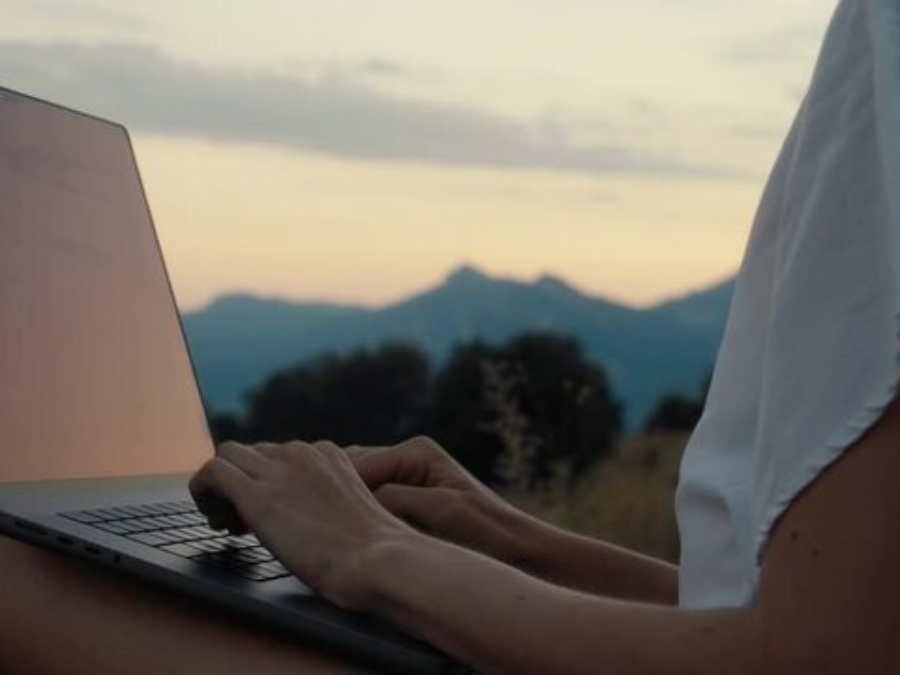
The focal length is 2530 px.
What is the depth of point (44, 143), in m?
1.519
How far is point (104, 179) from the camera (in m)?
1.562
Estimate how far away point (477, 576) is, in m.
1.088
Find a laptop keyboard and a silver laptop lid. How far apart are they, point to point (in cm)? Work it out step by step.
Laptop keyboard: at (186, 537), depth ≈ 130.9 cm
Silver laptop lid: at (25, 278), depth ≈ 144.5 cm
Offset in the image plane ≈ 16.9 cm
Depth offset = 144.5 − 130.9 = 13.6 cm
Straight-line distance = √(offset in the image plane² + depth offset²) = √(16.9² + 13.6²) = 21.7 cm
